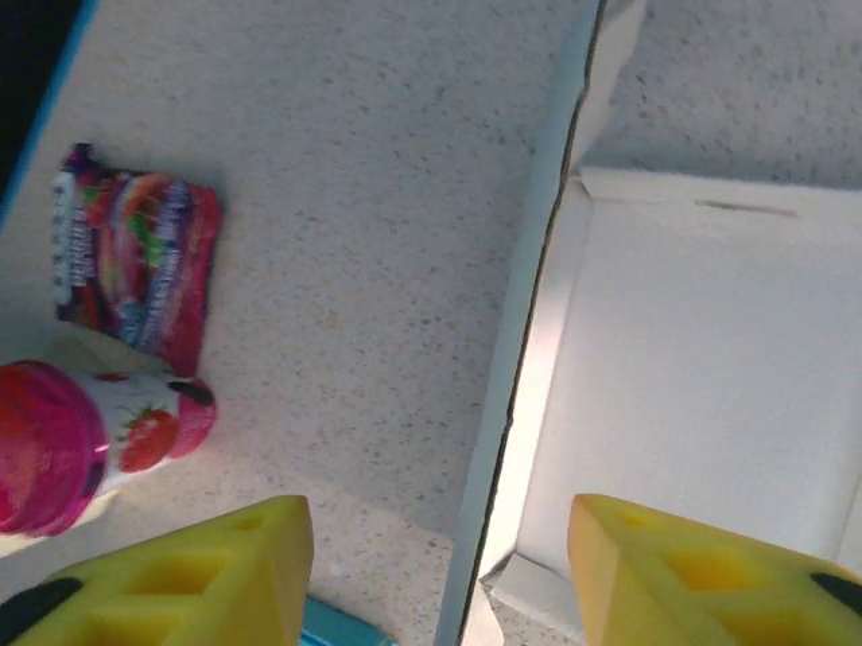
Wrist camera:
Prompt: How far are the fingers' ends from the paper box seen at (x=701, y=365)?
Response: 180 millimetres

Prompt: Checking alignment with the pink cup seen at (x=68, y=446): does the arm go left or right?
Response: left

Prompt: Forward distance along the gripper's pointing direction, fingertips to the pink cup seen at (x=68, y=446)?
Response: 139 millimetres

